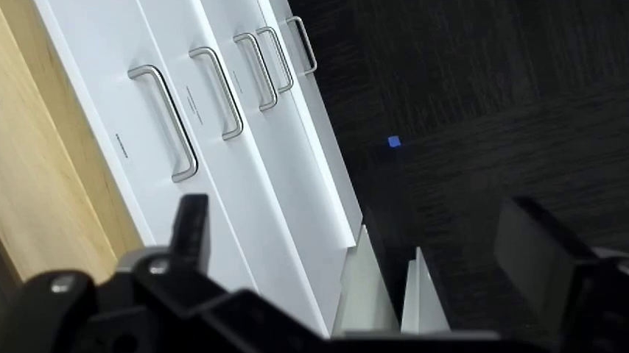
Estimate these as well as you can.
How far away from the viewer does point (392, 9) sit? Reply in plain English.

Close to 113.7 cm.

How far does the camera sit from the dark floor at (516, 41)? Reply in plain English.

I'd say 111.7 cm.

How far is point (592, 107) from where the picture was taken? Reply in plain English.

Approximately 113.6 cm.

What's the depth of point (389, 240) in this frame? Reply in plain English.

Its depth is about 131.0 cm.

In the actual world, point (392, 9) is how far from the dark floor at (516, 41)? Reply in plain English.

Best guess: 25.0 cm.

